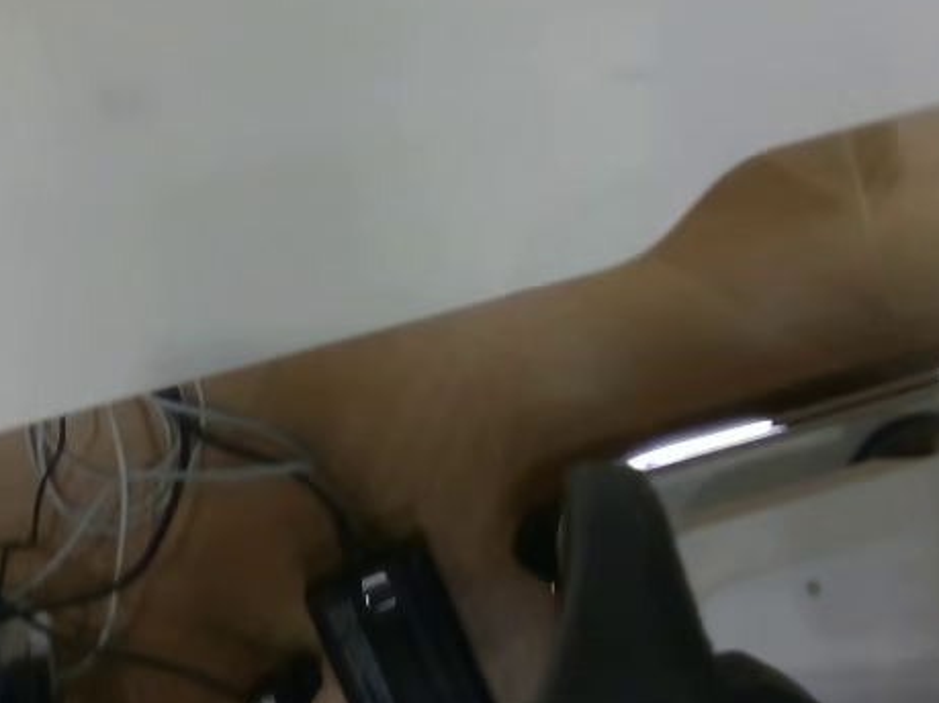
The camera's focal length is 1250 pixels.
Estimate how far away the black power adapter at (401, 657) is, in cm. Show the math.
True span ~ 11.8 cm
Edge pixels: (339, 684), (463, 631)
Span in the image = sqrt((463 - 339)**2 + (684 - 631)**2) = 135 px
Distance = focal length * true span / span in the image = 1250 * 11.8 / 135 = 109.3 cm
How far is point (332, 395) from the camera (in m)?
1.137
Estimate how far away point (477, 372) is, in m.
1.142
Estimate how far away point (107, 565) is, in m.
1.128
